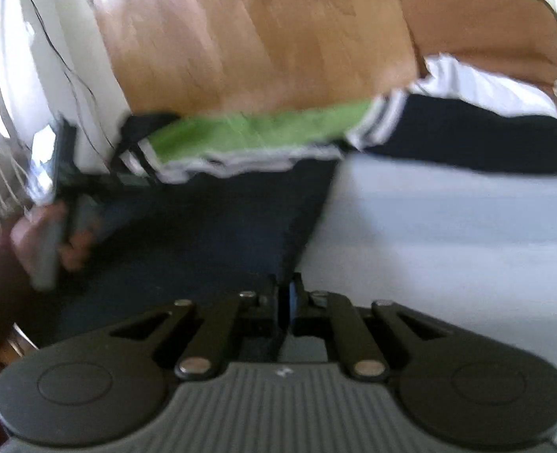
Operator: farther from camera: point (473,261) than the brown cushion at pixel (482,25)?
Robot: No.
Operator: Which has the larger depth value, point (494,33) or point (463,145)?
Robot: point (494,33)
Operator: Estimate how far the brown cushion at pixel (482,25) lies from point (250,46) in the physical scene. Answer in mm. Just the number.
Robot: 459
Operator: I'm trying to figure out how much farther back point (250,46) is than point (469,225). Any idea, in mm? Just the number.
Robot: 353
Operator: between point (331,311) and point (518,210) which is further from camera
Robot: point (518,210)
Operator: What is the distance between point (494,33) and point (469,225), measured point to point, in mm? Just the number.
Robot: 411
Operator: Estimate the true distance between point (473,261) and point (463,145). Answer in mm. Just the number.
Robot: 154
